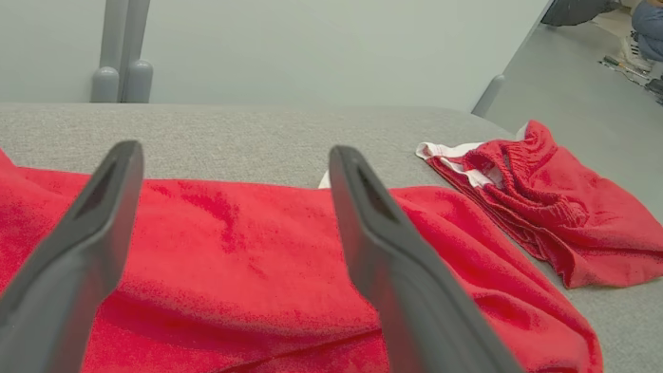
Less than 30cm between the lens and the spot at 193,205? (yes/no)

Yes

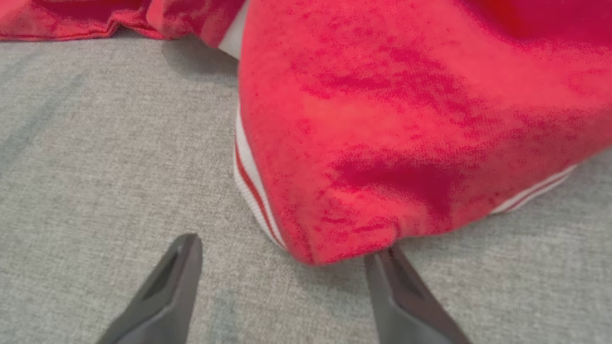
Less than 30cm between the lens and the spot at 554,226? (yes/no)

Yes

